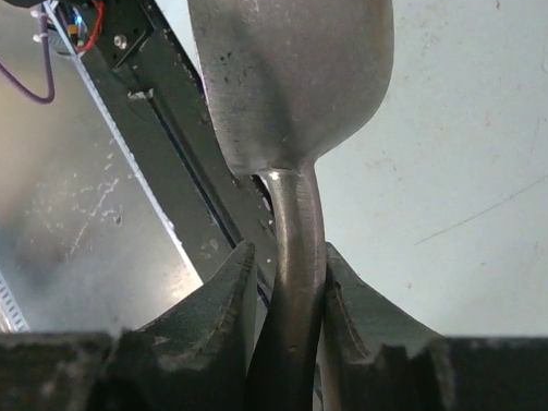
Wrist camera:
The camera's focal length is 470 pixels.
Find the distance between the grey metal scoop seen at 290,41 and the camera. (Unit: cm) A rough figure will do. 9 centimeters
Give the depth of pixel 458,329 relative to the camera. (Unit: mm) 380 millimeters
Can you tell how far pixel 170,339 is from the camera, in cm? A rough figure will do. 8 centimeters
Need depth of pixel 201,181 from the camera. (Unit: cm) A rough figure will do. 48 centimeters
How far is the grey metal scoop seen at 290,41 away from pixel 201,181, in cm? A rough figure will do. 40 centimeters
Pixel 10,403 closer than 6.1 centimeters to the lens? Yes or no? yes
